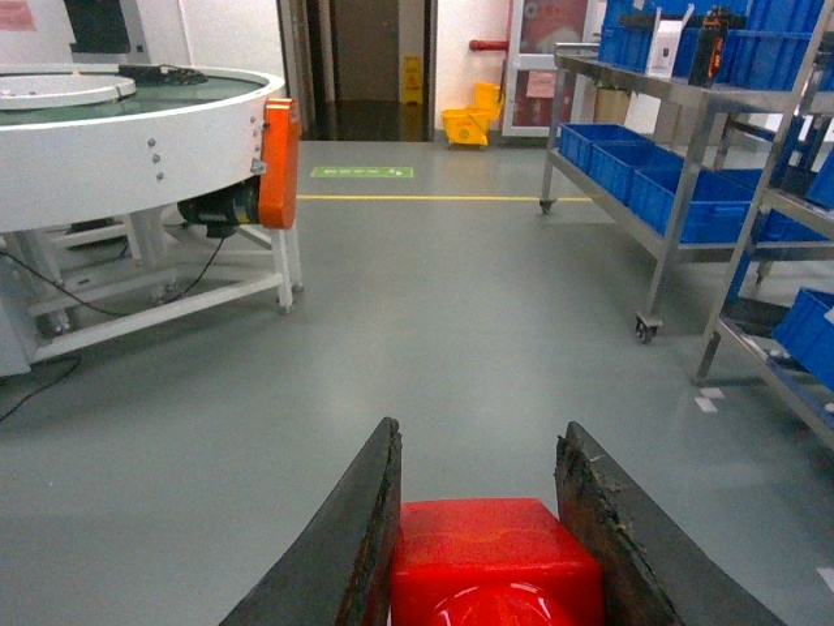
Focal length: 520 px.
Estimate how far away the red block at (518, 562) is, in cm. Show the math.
True span ≈ 3.1 cm
Opposite edges: (392, 562), (596, 562)
Span in pixels = 596 − 392 = 204 px
Depth = focal length × true span ÷ span in pixels = 520 × 3.1 ÷ 204 = 7.9 cm
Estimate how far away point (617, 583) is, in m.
0.07
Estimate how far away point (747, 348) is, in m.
1.53
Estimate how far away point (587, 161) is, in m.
2.62
